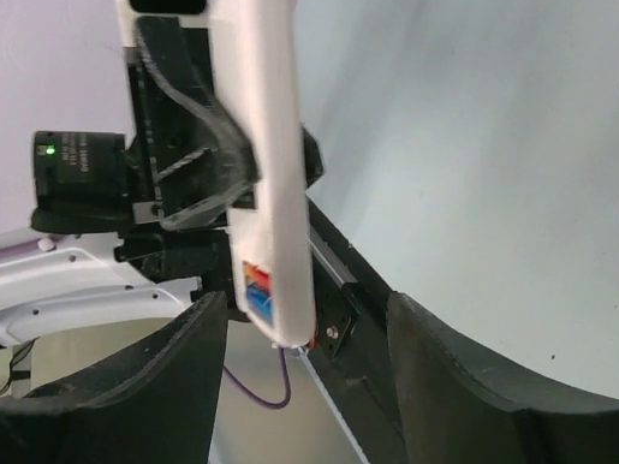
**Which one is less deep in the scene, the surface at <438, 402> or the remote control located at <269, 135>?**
The surface at <438, 402>.

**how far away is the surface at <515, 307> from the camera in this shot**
~348 mm.

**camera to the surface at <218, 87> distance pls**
~190 mm.

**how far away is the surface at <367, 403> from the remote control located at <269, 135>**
~390 mm.

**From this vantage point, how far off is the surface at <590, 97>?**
~308 mm.

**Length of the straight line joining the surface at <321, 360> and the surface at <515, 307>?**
~266 mm.

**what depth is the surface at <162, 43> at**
~216 mm.

